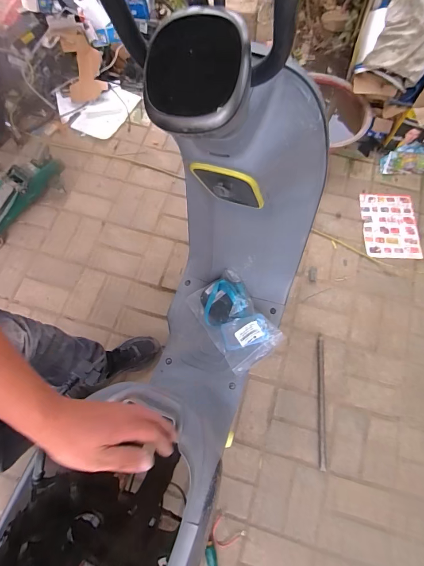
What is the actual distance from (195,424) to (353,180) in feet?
3.861

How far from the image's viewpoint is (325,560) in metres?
0.856

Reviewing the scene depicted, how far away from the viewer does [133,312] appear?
110.7 centimetres

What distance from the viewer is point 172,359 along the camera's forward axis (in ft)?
2.620

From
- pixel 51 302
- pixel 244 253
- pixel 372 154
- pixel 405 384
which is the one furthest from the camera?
pixel 372 154

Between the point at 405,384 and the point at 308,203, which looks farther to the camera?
the point at 405,384

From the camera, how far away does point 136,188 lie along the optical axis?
4.127ft

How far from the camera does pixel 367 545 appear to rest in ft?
2.846

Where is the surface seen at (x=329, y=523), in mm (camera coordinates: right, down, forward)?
(334, 685, 891)

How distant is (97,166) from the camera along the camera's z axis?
1.295m

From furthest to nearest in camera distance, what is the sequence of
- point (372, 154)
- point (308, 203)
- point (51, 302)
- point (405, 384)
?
point (372, 154) → point (51, 302) → point (405, 384) → point (308, 203)

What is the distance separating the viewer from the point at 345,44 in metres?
1.426

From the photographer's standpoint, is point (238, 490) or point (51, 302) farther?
point (51, 302)

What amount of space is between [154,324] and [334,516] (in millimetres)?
784

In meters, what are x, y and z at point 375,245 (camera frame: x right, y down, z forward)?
(0.616, -0.141, 1.176)

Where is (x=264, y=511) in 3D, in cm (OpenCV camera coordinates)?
(15.1, 65.7, 89.8)

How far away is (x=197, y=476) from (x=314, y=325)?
2.549 feet

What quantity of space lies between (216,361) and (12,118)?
142.4 centimetres

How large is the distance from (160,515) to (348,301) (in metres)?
0.859

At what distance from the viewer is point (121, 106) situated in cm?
138.8

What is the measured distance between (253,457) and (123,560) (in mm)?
494

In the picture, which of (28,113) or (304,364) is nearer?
(304,364)

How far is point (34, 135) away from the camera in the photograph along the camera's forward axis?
4.401 feet
